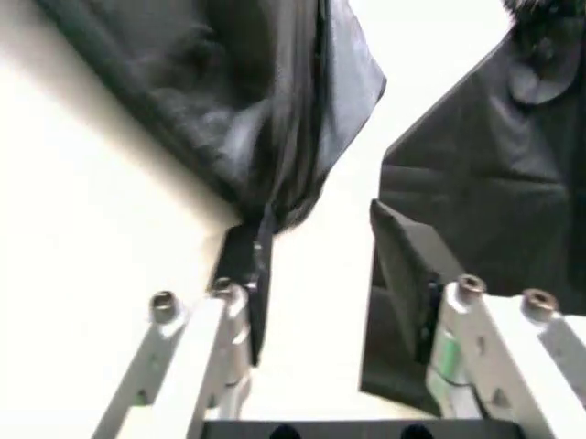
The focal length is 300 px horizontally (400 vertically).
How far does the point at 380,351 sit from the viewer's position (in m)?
0.41

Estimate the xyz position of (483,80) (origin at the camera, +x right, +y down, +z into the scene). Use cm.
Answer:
(21.9, -11.9, 32.8)

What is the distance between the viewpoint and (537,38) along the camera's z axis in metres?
0.29

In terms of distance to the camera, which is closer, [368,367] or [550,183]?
[550,183]

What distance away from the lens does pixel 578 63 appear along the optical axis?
27.3cm

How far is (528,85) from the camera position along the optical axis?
299mm

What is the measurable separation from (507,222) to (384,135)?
7.43 inches

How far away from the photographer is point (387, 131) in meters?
0.44

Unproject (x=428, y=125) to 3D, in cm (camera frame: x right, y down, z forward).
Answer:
(17.1, -8.9, 36.2)

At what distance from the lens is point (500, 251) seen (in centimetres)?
31.3

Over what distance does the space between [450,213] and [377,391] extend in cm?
20.9

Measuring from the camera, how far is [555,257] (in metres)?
0.28

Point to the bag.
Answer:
(265, 120)

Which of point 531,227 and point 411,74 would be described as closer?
point 531,227

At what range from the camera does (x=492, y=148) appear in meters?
0.32

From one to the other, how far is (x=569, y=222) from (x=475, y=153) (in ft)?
0.32

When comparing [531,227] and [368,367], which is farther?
[368,367]
